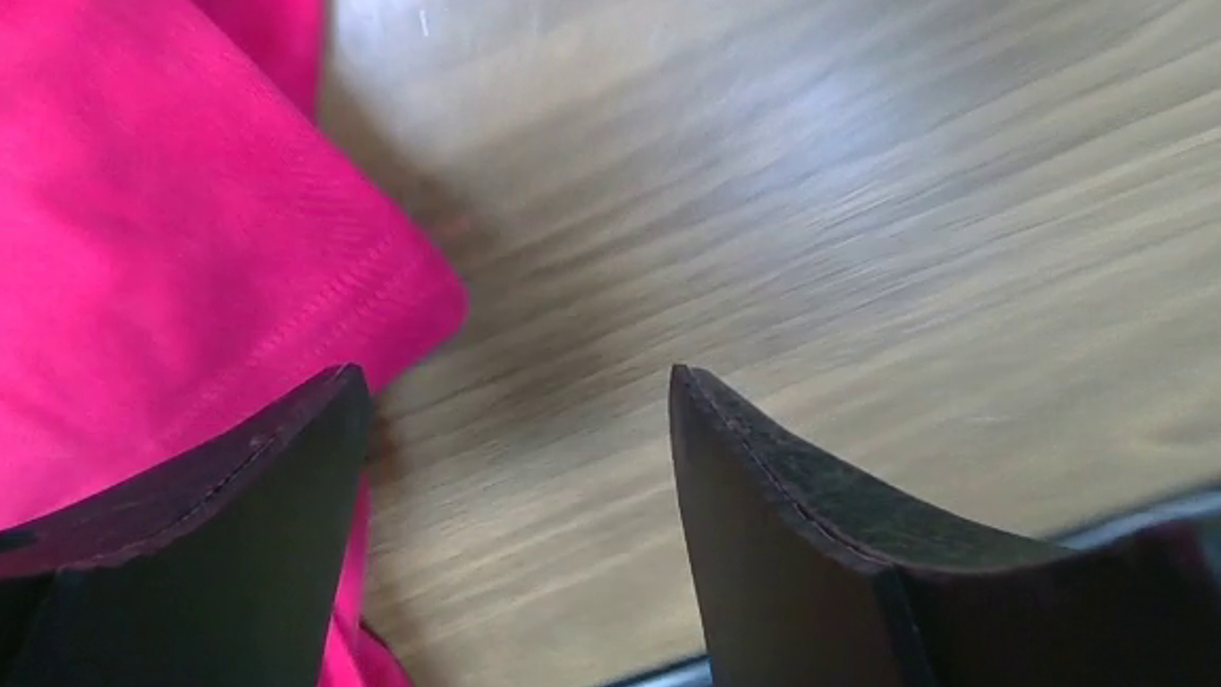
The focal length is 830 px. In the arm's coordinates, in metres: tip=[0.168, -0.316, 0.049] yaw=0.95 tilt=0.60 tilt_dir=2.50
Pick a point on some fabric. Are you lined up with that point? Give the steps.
Fabric: pixel (121, 244)
Going straight down, the gripper lands at: (520, 326)
Error right in the image ≈ -0.066 m
Error up in the image ≈ 0.027 m
Image right, in the arm's axes = (cos(yaw), sin(yaw)) = (cos(0.95), sin(0.95)) = (0.582, 0.813)
Image up, in the arm's axes = (-sin(yaw), cos(yaw)) = (-0.813, 0.582)
Move = error right * image right + error up * image up = -0.066 * (0.582, 0.813) + 0.027 * (-0.813, 0.582) = (-0.060, -0.038) m
Goal = tip + move = (0.168, -0.316) + (-0.060, -0.038) = (0.108, -0.354) m
Distance to move = sqrt((-0.060)^2 + (-0.038)^2) = 0.071 m
Lined up (within 0.02 m)? 0.071 >= 0.02, so no
